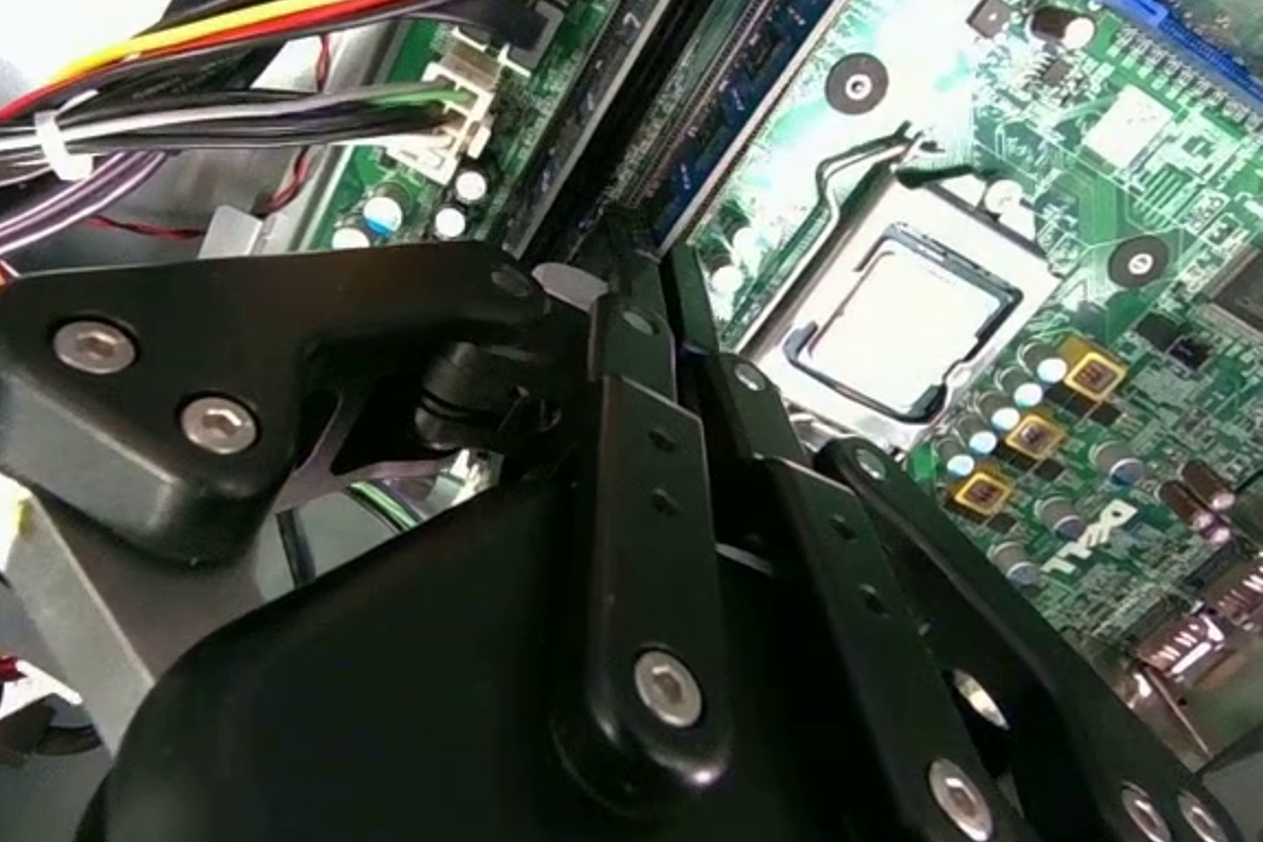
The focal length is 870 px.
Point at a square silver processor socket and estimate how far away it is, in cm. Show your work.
Position in the image: (919, 288)
Edge pixels: (826, 419), (974, 210)
Span in the image = sqrt((974 - 826)**2 + (419 - 210)**2) = 256 px
Real span ~ 5.5 cm
Distance from the camera = focal length * real span / span in the image = 870 * 5.5 / 256 = 18.7 cm
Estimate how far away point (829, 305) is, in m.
0.183
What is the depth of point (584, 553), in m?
0.077
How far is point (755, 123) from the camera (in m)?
0.156
